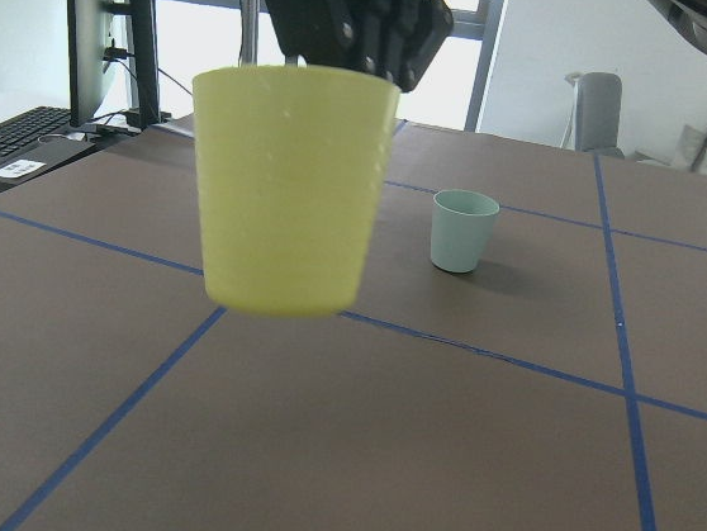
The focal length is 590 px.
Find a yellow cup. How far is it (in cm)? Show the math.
Location: (273, 166)
Edges: (296, 67), (296, 314)
Size in the image = 314 - 67 = 247 px
Actual size ≈ 10.0 cm
Depth = focal length * actual size / size in the image = 590 * 10.0 / 247 = 23.9 cm
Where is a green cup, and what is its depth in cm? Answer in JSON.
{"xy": [464, 216], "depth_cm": 67.4}
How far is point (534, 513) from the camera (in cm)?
42.4
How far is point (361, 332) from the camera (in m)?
0.597
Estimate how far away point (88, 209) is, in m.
0.782
